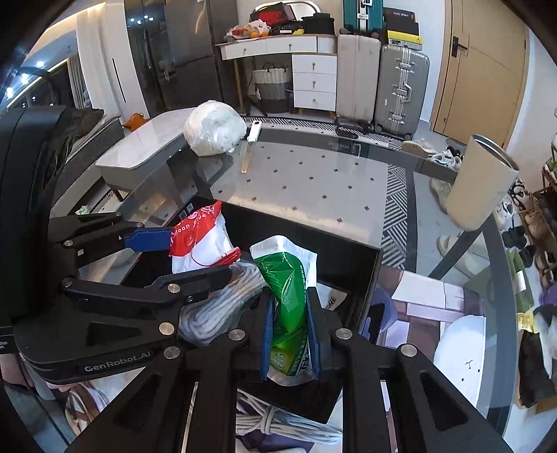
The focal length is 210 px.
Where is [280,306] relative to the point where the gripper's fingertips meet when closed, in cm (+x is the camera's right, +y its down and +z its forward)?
(-0.5, -0.4, -2.6)

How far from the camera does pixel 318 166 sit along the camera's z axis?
34.8 centimetres

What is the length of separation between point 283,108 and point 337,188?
1.68m

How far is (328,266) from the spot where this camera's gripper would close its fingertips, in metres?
0.06

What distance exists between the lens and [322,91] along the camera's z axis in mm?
1322

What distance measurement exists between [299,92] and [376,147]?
141.5 centimetres

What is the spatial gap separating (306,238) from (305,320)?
74 mm

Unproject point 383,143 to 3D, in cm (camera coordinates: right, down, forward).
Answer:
(65.8, -67.8, 126.8)

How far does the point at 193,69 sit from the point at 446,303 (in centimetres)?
230.0

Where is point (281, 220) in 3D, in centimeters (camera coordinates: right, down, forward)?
(-0.5, -1.6, 16.3)

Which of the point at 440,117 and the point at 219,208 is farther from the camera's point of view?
the point at 440,117

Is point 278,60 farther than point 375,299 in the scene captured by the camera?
Yes

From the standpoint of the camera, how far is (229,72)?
1.44 meters

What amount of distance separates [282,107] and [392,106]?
92.2 centimetres

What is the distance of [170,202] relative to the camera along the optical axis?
0.31 m

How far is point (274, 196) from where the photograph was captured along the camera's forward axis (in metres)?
0.30

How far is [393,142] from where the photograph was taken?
4.240 feet

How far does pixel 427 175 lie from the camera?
13.27 inches

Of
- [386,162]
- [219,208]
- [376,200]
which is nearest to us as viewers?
[219,208]

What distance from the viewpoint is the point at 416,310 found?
7.14 inches

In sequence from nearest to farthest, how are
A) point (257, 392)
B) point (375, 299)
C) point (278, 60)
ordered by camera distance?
point (257, 392) → point (375, 299) → point (278, 60)

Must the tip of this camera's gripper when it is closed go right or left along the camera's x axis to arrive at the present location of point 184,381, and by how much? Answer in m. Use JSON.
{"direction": "left", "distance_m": 0.037}

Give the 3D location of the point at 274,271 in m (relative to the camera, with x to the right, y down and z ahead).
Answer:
(-0.007, 0.016, 0.109)

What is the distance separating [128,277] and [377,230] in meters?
0.27

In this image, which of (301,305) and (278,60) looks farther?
(278,60)

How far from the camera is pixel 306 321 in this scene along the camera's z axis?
0.10 meters

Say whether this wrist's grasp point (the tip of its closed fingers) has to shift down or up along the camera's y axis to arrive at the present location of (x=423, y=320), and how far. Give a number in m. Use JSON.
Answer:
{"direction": "down", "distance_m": 0.043}
